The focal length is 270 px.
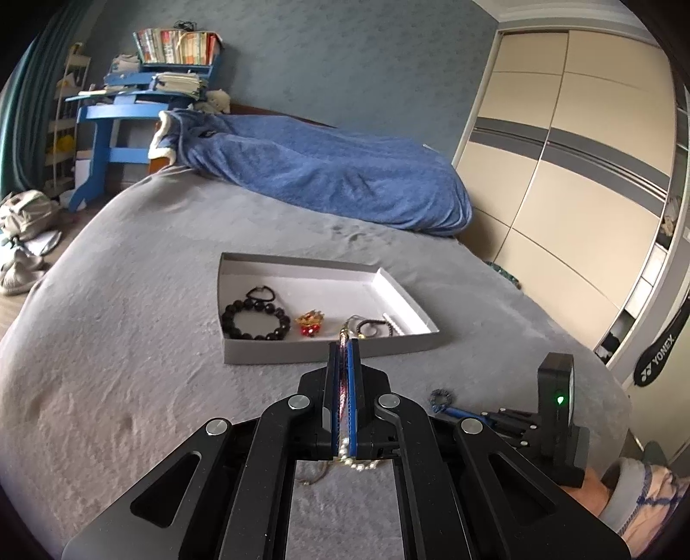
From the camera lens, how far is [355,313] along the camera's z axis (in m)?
0.41

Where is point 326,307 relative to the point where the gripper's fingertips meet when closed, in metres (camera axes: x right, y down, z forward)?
(-0.028, -0.001, 0.269)

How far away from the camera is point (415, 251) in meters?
0.83

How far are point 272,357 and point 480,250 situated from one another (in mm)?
1771

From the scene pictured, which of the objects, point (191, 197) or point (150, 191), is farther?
point (191, 197)

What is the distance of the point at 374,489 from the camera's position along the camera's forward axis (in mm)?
176

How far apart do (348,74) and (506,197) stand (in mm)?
1354

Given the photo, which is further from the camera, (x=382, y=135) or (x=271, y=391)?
(x=382, y=135)

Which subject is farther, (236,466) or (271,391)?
(271,391)

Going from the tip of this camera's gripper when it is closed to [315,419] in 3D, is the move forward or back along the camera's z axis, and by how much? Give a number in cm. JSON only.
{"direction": "back", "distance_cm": 5.3}

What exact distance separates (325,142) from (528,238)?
1.27 meters

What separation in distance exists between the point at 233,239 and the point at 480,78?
2439 millimetres

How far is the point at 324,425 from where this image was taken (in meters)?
0.07

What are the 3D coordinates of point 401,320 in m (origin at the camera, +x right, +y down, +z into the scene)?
(0.093, 0.059, 0.432)

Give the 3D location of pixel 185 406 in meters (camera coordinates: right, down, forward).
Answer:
(-0.141, 0.107, 0.187)

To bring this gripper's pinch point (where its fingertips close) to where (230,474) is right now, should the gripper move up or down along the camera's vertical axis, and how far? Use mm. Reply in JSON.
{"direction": "down", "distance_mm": 19}

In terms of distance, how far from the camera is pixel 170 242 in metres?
0.40

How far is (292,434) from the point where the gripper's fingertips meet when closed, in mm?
65

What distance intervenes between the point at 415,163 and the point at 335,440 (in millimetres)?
1244

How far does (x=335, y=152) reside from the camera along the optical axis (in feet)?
3.52

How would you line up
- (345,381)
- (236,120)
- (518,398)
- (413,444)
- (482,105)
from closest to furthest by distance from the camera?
(413,444) < (345,381) < (518,398) < (236,120) < (482,105)

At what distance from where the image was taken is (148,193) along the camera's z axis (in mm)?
482

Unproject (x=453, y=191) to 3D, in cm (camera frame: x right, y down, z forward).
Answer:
(49.3, -42.3, 108.5)

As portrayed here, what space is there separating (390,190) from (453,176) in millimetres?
358

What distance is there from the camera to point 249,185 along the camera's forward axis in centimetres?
87.8

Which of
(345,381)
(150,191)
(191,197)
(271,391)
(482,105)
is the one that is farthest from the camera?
(482,105)

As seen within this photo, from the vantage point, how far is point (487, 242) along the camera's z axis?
1620mm
